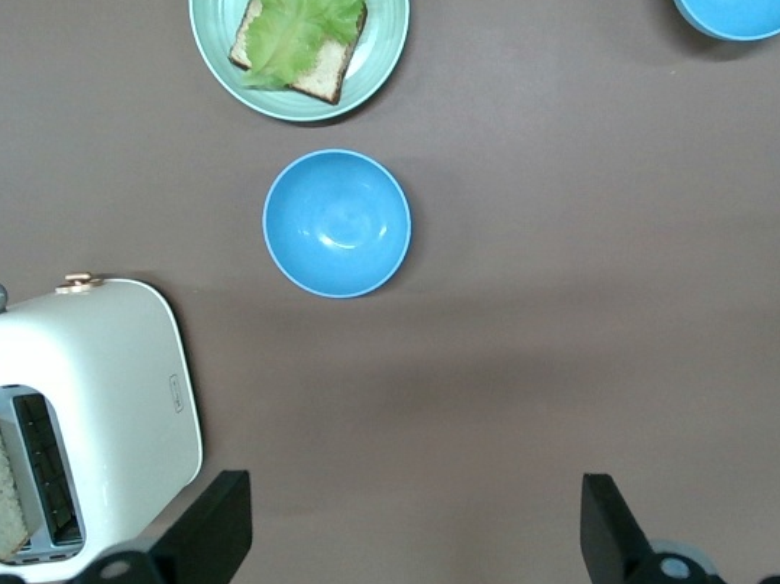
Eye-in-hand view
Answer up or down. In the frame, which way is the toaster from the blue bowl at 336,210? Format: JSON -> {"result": "down"}
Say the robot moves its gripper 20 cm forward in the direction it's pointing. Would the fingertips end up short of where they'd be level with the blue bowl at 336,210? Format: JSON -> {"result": true}
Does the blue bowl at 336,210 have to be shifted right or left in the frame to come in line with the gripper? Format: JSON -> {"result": "right"}
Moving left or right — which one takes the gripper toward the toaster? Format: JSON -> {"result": "left"}
